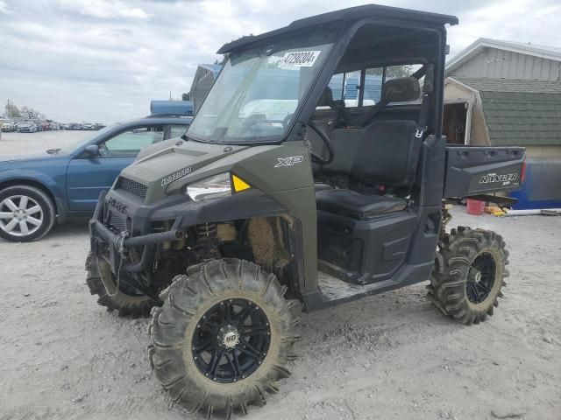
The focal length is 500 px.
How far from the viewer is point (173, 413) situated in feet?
10.0

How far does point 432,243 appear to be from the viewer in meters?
4.02

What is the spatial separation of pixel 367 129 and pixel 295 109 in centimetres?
135

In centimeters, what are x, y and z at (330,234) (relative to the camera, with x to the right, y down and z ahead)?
(39, 19, 395)

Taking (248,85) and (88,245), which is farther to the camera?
(88,245)

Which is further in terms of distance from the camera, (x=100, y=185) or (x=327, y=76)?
(x=100, y=185)

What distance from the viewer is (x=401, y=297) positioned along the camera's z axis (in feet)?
16.5

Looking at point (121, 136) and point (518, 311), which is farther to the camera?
point (121, 136)

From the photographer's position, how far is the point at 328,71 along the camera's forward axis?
324cm

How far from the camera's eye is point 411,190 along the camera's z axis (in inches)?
159

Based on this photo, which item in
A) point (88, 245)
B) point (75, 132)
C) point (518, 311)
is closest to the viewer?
point (518, 311)

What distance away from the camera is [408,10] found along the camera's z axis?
3.41 m

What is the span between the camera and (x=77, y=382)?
132 inches

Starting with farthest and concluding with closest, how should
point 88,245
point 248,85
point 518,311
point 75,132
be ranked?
point 75,132
point 88,245
point 518,311
point 248,85

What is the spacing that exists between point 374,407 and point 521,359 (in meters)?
1.36

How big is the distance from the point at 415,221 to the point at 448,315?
3.34ft

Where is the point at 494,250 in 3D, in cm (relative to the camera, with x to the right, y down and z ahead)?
(190, 36, 441)

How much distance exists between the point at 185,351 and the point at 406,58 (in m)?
3.05

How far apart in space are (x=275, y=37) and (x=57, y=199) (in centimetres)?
469

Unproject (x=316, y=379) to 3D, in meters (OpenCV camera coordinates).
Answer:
(0.25, 1.17, 3.45)

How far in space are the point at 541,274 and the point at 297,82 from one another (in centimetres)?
400

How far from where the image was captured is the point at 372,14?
10.6ft

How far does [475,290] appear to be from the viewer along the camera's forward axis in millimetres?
4387
